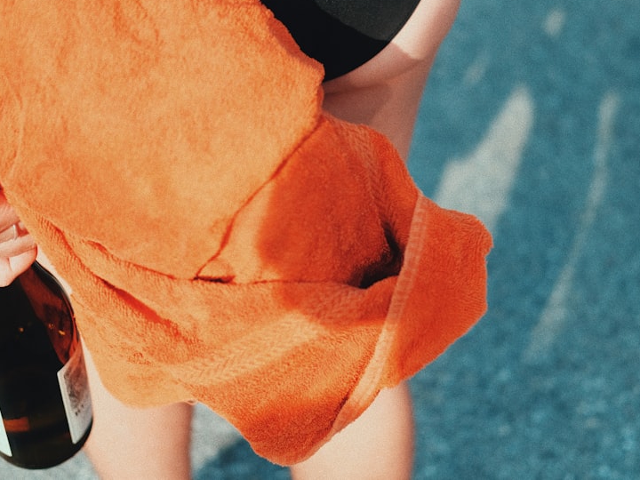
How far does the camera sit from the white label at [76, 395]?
Its depth is about 36.5in.
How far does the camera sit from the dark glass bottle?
About 37.5in from the camera.
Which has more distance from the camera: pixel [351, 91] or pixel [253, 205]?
That would be pixel [351, 91].
